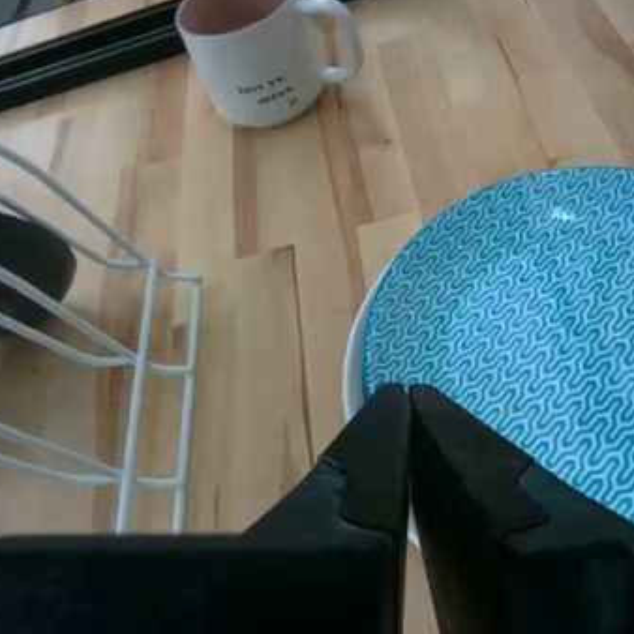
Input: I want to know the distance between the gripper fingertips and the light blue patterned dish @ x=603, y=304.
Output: About 23.1 cm
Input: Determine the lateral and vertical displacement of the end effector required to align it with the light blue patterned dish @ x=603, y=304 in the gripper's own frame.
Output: 11.7 cm right, then 5.1 cm down
